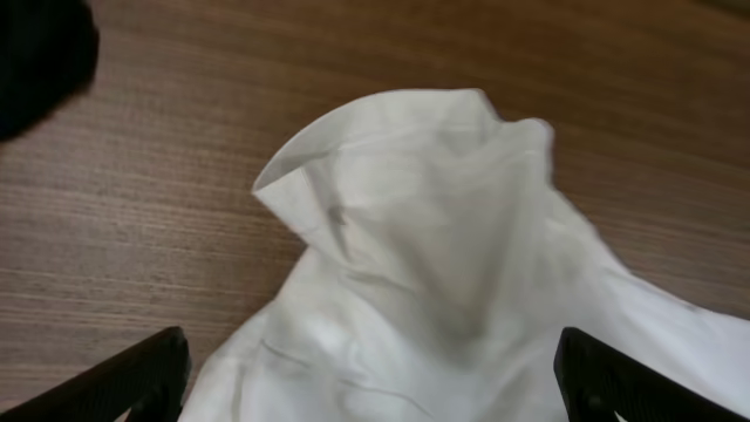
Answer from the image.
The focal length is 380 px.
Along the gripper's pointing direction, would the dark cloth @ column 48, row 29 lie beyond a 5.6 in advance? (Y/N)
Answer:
N
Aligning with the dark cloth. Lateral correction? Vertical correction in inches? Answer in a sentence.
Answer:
Aiming the tool tip at the dark cloth without moving forward requires 5.3 in to the left and 2.8 in up.
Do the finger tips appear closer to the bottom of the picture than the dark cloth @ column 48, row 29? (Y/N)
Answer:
Y.
